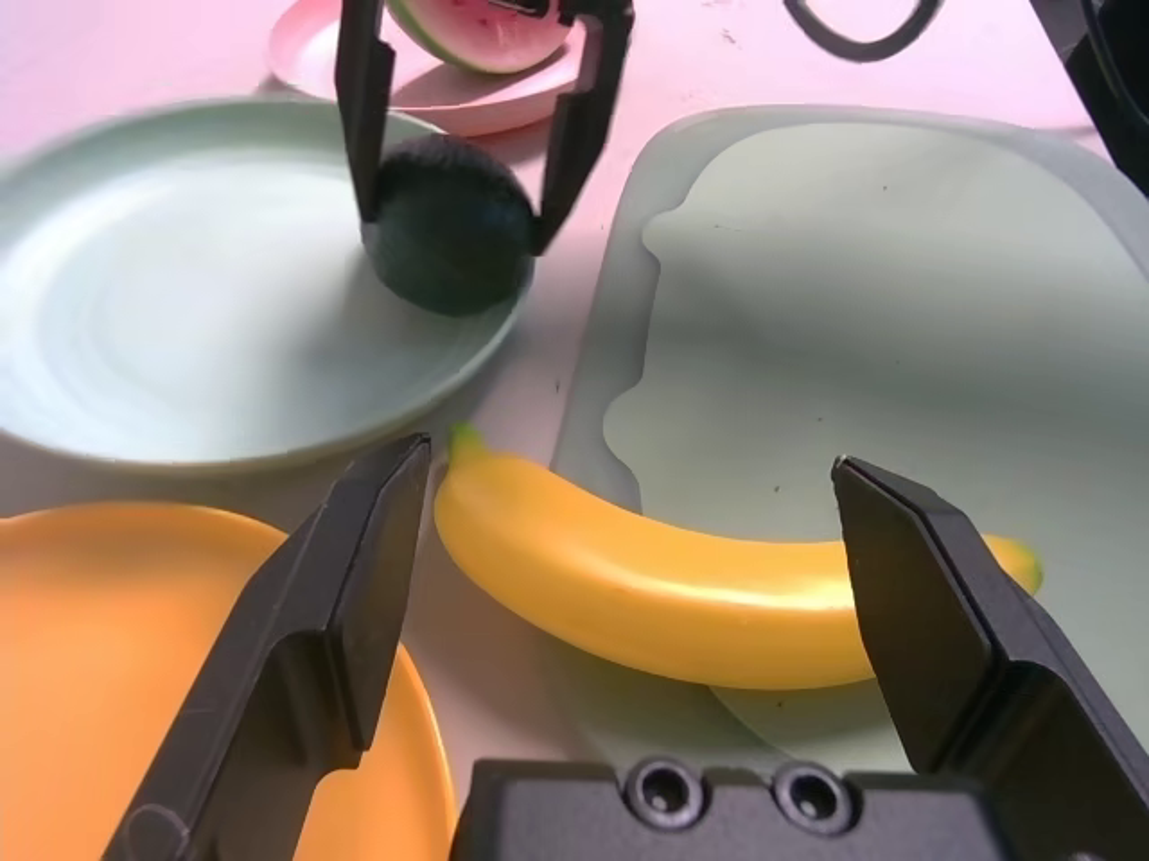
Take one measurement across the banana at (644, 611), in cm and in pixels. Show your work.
Actual size ≈ 3.3 cm
Edges: (628, 664), (671, 525)
Size in pixels = √((671 - 628)² + (664 - 525)²) = 145 px
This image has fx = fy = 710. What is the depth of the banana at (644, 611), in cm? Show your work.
Distance = focal length × actual size / size in pixels = 710 × 3.3 / 145 = 16.2 cm
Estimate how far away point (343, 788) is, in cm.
15.7
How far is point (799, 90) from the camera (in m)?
0.36
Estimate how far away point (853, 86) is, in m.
0.36
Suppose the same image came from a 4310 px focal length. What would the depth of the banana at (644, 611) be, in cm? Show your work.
Distance = focal length × actual size / size in pixels = 4310 × 3.3 / 145 = 98.1 cm
